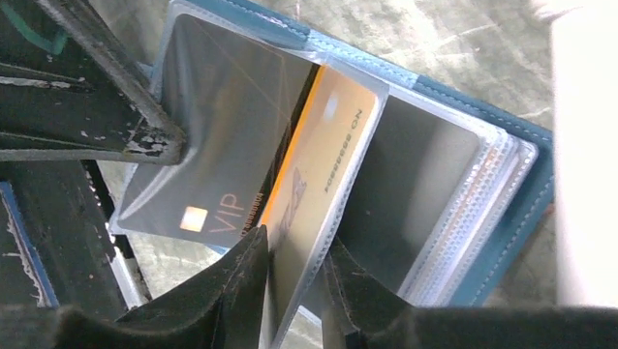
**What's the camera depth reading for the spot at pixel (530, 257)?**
~5.8 in

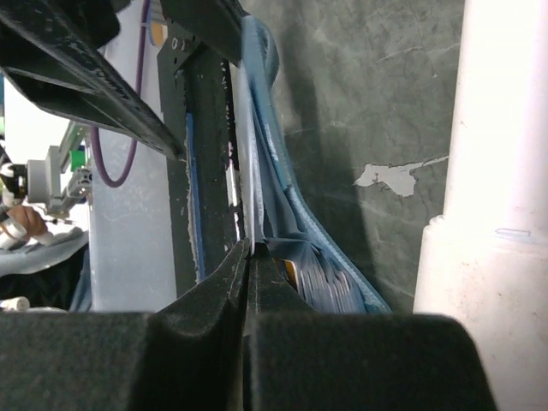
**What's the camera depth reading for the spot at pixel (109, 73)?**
~5.5 in

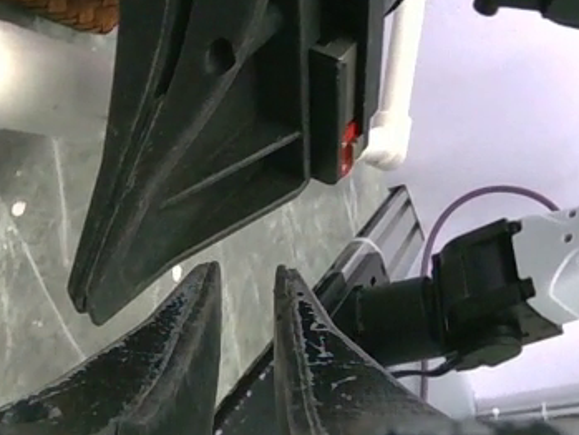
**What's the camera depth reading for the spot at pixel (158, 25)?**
~7.2 in

